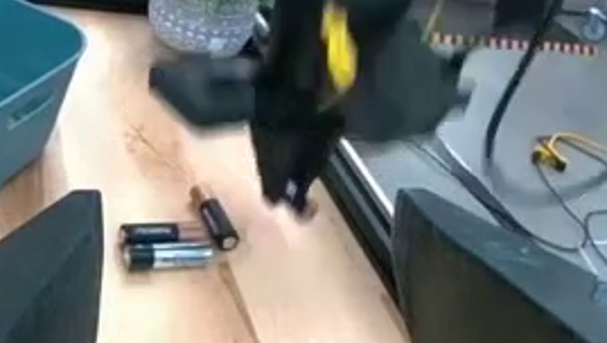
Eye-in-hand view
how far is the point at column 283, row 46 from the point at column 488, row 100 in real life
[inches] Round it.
104
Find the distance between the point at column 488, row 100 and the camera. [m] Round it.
2.93
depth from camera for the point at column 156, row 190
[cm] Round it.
47
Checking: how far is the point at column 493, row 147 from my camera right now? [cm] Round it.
261
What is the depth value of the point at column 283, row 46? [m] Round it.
0.38
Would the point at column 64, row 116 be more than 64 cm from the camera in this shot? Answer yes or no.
No.
